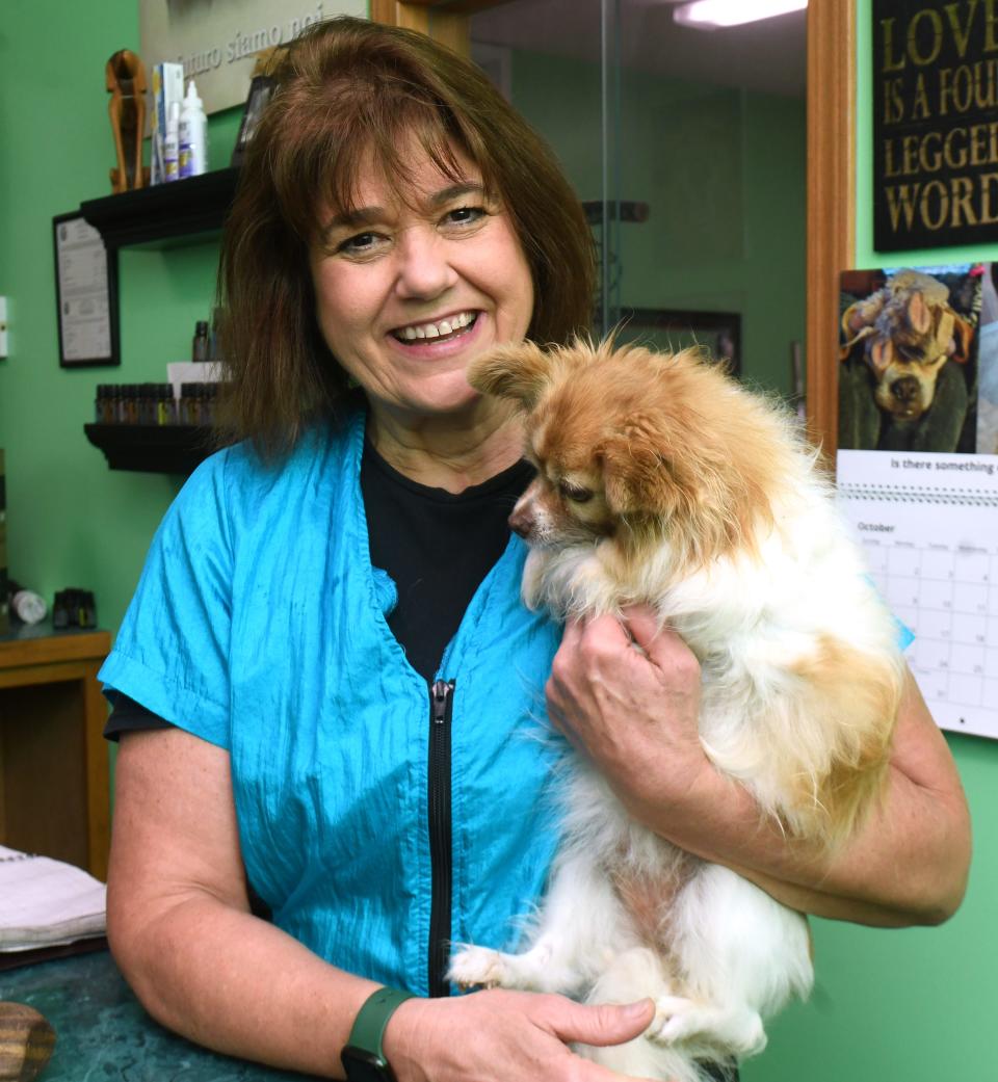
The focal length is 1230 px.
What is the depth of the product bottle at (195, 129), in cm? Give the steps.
Opposite edges: (192, 80), (192, 176)
Actual span ≈ 27.0 cm
Span in pixels = 176 - 80 = 96 px
Distance = focal length × actual span / span in pixels = 1230 × 27.0 / 96 = 345.9 cm
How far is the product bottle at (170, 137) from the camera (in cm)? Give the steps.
Opposite edges: (173, 102), (170, 181)
Actual span ≈ 22.1 cm
Span in pixels = √((173 - 170)² + (181 - 102)²) = 79 px
Distance = focal length × actual span / span in pixels = 1230 × 22.1 / 79 = 344.1 cm
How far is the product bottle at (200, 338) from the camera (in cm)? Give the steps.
Opposite edges: (201, 320), (201, 362)
Actual span ≈ 12.1 cm
Span in pixels = 362 - 320 = 42 px
Distance = focal length × actual span / span in pixels = 1230 × 12.1 / 42 = 354.4 cm
